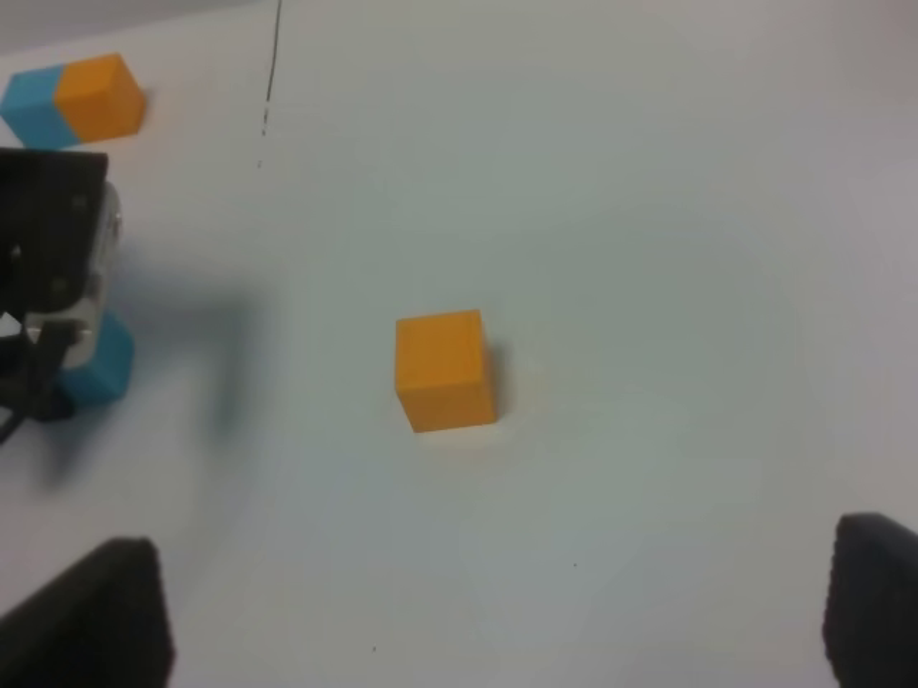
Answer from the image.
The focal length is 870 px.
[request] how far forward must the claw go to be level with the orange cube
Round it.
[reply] I'd say 20 centimetres.
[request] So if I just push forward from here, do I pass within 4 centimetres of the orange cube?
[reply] no
